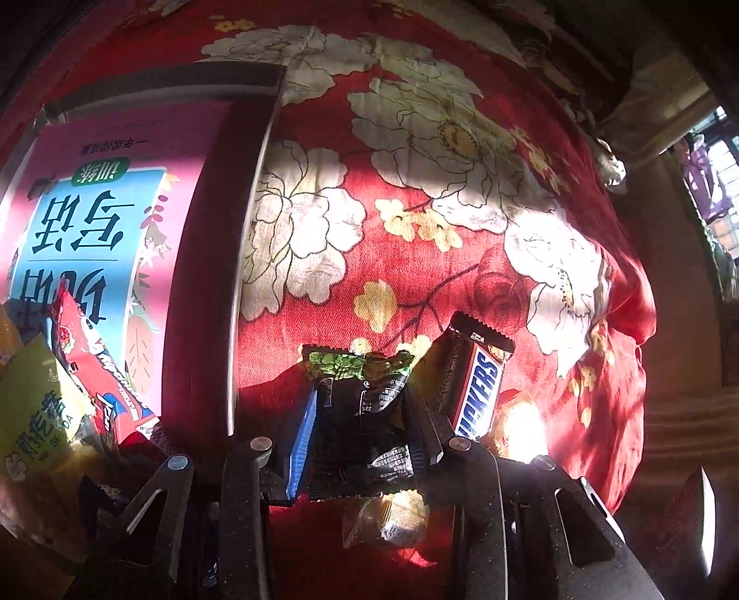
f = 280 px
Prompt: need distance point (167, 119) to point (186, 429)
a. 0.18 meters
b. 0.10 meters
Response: a.

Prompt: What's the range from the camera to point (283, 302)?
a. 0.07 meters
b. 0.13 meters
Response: b.

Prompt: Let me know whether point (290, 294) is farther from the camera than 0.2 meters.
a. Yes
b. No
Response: b.

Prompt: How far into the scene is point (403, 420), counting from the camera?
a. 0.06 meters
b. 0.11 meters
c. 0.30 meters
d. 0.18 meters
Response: b.

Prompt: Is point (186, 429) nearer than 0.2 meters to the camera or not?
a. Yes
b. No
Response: a.

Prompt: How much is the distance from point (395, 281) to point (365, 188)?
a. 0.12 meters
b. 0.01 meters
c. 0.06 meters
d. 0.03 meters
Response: c.

